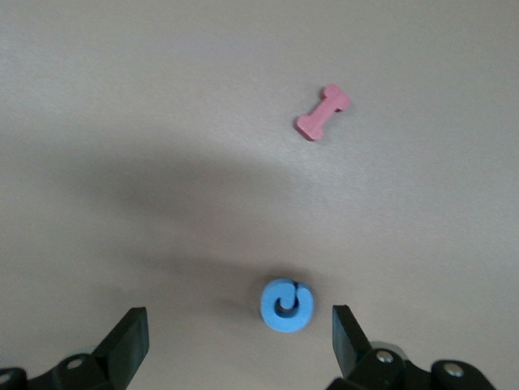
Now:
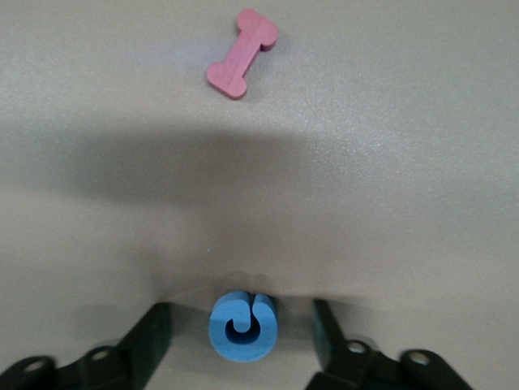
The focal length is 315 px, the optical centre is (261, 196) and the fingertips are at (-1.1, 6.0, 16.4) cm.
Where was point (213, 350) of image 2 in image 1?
[261, 320]
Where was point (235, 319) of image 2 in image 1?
[282, 298]
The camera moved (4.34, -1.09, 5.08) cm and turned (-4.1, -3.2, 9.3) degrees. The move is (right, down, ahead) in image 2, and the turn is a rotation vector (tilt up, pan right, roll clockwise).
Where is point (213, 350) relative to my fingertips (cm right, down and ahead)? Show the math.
In image 1: (261, 320)
Lens distortion: small
With the camera's turn undone = (261, 320) rotated by (4.1, 3.2, -9.3) degrees = (296, 292)
Parallax in x = 296 - 213 = 83 px
Pixels from centre = 296 - 261 = 35 px
Depth = (focal length * move right - pixels from centre * move ahead) / parallax = (315 * 4.34 - 35 * 5.08) / 83 = (1367.1 - 177.8) / 83 = 1189.3 / 83 = 14.3 cm
Right of the camera = (x - centre x) * depth / focal length = (213 - 261) * 14.3 / 315 = -2.2 cm
Down from the camera = (y - centre y) * depth / focal length = (350 - 196) * 14.3 / 315 = 7.0 cm
Offset = (right, down, depth) - fingertips = (-2.2, 7.0, 14.3) - (-1.1, 6.0, 16.4) = (-1.1, 1.0, -2.1) cm
Between the fingers? yes
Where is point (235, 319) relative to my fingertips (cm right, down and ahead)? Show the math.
In image 1: (282, 298)
Lens distortion: small
With the camera's turn undone = (282, 298) rotated by (4.1, 3.2, -9.3) degrees = (313, 268)
Parallax in x = 313 - 235 = 78 px
Pixels from centre = 313 - 261 = 52 px
Depth = (focal length * move right - pixels from centre * move ahead) / parallax = (315 * 4.34 - 52 * 5.08) / 78 = (1367.1 - 264.16) / 78 = 1102.94 / 78 = 14.1 cm
Right of the camera = (x - centre x) * depth / focal length = (235 - 261) * 14.1 / 315 = -1.2 cm
Down from the camera = (y - centre y) * depth / focal length = (319 - 196) * 14.1 / 315 = 5.5 cm
Offset = (right, down, depth) - fingertips = (-1.2, 5.5, 14.1) - (-1.1, 6.0, 16.4) = (-0.1, -0.5, -2.3) cm
Between the fingers? yes
